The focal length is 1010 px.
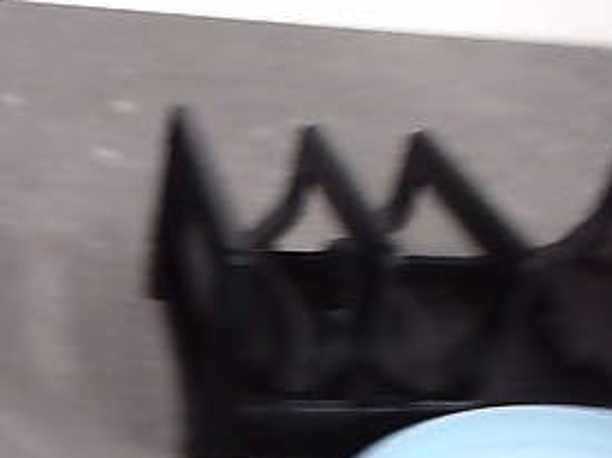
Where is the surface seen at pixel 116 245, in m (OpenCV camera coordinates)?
(-0.085, 0.007, 0.449)

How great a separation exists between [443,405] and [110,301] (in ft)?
0.471

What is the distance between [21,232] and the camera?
1.463 feet

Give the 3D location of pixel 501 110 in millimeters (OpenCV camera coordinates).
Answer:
(126, -76, 690)

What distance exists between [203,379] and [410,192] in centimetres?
14.8

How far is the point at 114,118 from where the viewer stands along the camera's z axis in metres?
0.575

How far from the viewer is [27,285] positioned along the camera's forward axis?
1.338ft

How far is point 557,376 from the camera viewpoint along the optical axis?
1.344 ft

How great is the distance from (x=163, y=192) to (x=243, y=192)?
131 millimetres

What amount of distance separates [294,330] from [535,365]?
11.2 cm

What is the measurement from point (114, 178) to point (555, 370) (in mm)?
232

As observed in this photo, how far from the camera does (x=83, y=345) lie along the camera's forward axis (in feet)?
1.243

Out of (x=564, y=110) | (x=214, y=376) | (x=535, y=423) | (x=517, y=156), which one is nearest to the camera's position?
(x=214, y=376)

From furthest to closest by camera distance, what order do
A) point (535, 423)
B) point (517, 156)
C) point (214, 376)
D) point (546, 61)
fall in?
1. point (546, 61)
2. point (517, 156)
3. point (535, 423)
4. point (214, 376)

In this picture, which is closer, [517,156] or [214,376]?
[214,376]

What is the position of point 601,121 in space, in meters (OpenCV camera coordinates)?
(0.191, -0.069, 0.697)

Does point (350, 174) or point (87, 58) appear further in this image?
point (87, 58)

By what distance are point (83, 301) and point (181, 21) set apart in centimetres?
39.4

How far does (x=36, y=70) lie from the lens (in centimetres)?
62.0

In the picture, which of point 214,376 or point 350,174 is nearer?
point 214,376

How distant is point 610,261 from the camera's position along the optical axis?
45.2 centimetres

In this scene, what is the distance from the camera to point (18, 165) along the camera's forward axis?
50.3 centimetres

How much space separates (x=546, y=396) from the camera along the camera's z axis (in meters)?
0.387
